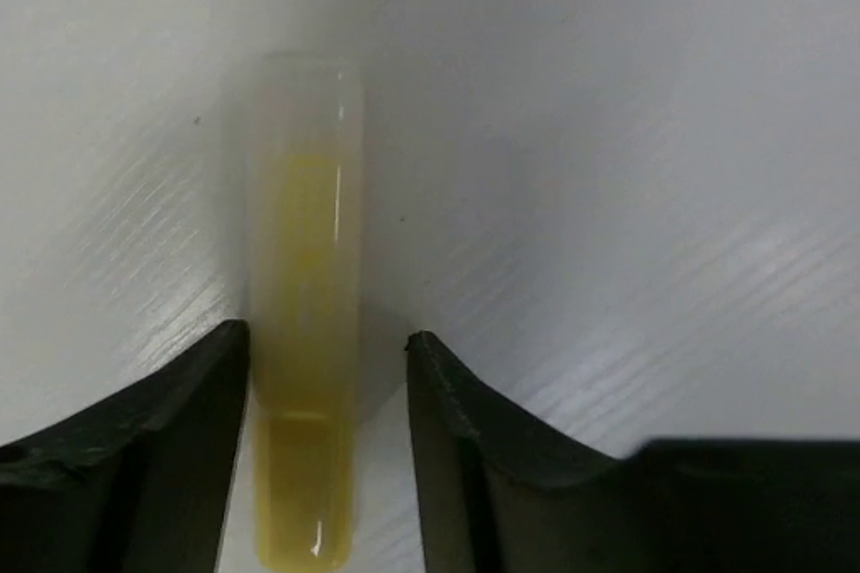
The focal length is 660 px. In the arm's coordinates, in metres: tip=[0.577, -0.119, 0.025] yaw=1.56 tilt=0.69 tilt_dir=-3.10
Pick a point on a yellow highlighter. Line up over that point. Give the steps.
Yellow highlighter: at (304, 142)
Spot straight below the gripper: (324, 340)
Error right in the image ≈ -0.004 m
Error up in the image ≈ 0.044 m
Image right, in the arm's axes = (cos(yaw), sin(yaw)) = (cos(1.56), sin(1.56)) = (0.011, 1.000)
Image up, in the arm's axes = (-sin(yaw), cos(yaw)) = (-1.000, 0.011)
Move = error right × image right + error up × image up = -0.004 × (0.011, 1.000) + 0.044 × (-1.000, 0.011) = (-0.044, -0.004) m
New position = tip + move = (0.577, -0.119) + (-0.044, -0.004) = (0.533, -0.123) m
Length of the move = √((-0.044)² + (-0.004)²) = 0.044 m
Already lined up (within 0.02 m)? 0.044 ≥ 0.02, so no
